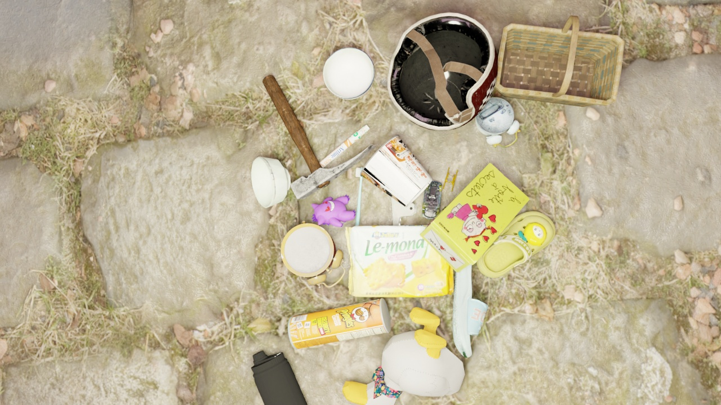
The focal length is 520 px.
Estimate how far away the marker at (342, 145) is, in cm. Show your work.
Edge pixels: (321, 165), (368, 126)
Physical size parallel to the image plane ≈ 14.5 cm
Apparent size = √((368 - 321)² + (165 - 126)²) = 61 px
Depth = focal length · physical size / apparent size = 520 · 14.5 / 61 = 123.6 cm
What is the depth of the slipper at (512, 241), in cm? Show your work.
Edge pixels: (486, 276), (547, 215)
Physical size parallel to the image plane ≈ 18.7 cm
Apparent size = √((547 - 486)² + (276 - 215)²) = 86 px
Depth = focal length · physical size / apparent size = 520 · 18.7 / 86 = 113.1 cm
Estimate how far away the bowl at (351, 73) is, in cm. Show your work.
Edge pixels: (348, 47), (348, 99)
Physical size parallel to the image plane ≈ 12.1 cm
Apparent size = 99 - 47 = 52 px
Depth = focal length · physical size / apparent size = 520 · 12.1 / 52 = 121.0 cm
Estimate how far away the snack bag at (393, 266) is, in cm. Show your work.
Edge pixels: (348, 272), (453, 272)
Physical size parallel to the image plane ≈ 23.2 cm
Apparent size = 453 - 348 = 105 px
Depth = focal length · physical size / apparent size = 520 · 23.2 / 105 = 114.9 cm
